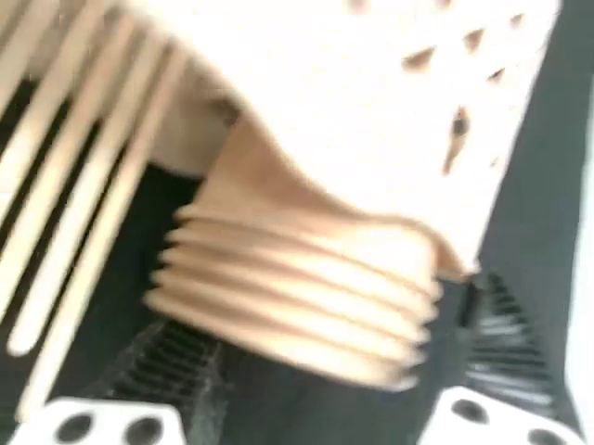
> In this image, is point x=551, y=391 over 0.05 m away from the camera? Answer yes or no.
yes
> How far away does point x=483, y=368 sit from the point where this was shot in meters?
0.088 m
> Which lies at a shorter distance from the camera: point x=191, y=191 or point x=557, y=150?
point x=191, y=191
> Now determine: point x=471, y=427 or point x=327, y=386, which is farther from the camera?
point x=327, y=386
> Tell me how far into the scene point x=170, y=341 sits, measured from the camera. (in meters)
0.093 m
